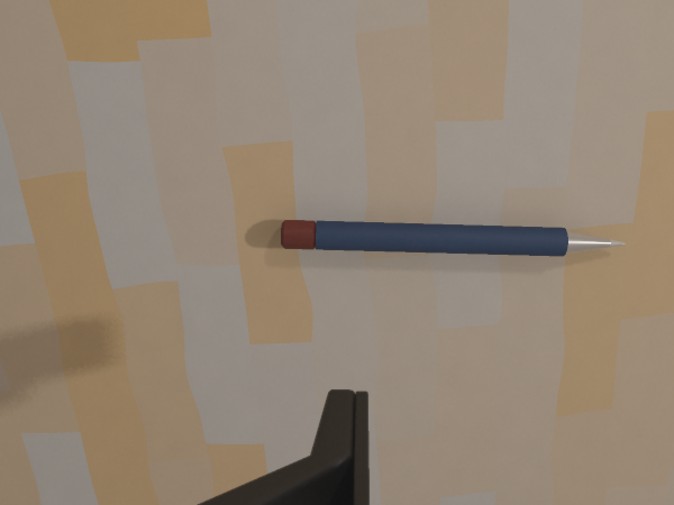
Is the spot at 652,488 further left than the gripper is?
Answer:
No
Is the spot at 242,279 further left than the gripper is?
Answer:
Yes
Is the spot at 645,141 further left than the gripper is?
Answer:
No
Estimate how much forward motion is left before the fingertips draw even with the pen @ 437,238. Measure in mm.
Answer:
Around 89 mm to go.
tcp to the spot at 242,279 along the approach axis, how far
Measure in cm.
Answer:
Roughly 9.7 cm ahead of the tips.
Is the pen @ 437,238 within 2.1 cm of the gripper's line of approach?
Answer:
Yes
